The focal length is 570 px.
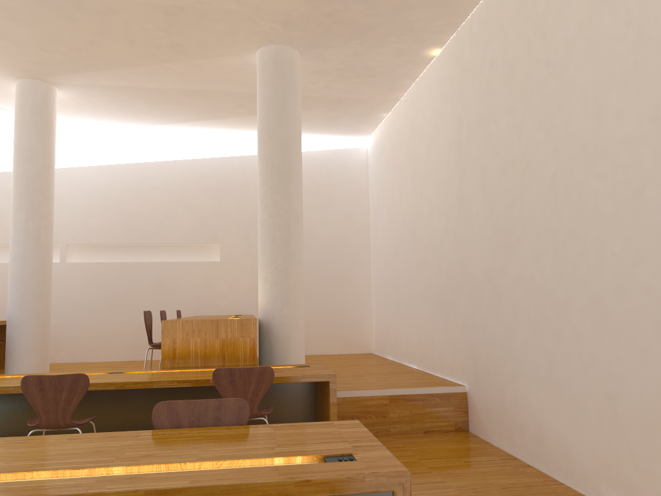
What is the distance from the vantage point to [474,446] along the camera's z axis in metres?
4.31

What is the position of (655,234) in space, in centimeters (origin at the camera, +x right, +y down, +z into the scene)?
(149, -6, 263)

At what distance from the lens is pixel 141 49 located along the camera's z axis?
557 cm

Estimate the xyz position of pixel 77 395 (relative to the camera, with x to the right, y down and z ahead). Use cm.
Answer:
(-152, 89, 345)

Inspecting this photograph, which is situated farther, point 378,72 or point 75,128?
point 75,128

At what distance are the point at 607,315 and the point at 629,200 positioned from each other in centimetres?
61

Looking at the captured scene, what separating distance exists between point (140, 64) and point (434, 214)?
3383mm

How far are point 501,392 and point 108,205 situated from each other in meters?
6.15

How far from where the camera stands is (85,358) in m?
7.89

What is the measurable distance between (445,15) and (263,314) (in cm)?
302

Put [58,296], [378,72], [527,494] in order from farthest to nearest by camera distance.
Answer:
1. [58,296]
2. [378,72]
3. [527,494]

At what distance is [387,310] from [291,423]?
5.41 meters

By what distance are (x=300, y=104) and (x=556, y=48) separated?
2648 mm

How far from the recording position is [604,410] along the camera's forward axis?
3009 millimetres

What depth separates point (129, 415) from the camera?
14.5 ft

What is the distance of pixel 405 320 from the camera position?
6.78m

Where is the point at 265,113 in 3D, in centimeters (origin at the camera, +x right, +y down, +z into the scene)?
(-61, -126, 537)

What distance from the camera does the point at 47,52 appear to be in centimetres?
569

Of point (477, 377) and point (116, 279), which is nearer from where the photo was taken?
point (477, 377)

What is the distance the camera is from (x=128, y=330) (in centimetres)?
802

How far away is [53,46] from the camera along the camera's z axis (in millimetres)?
5546

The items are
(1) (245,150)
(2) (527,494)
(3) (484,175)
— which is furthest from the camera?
(1) (245,150)

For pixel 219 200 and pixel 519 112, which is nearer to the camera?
pixel 519 112
